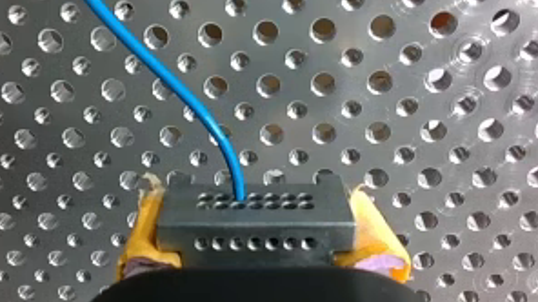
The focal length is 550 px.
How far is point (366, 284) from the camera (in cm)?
8.2
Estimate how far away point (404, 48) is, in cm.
19.3
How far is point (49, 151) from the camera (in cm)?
22.6
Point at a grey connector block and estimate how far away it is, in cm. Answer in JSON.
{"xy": [282, 230], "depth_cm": 11.0}
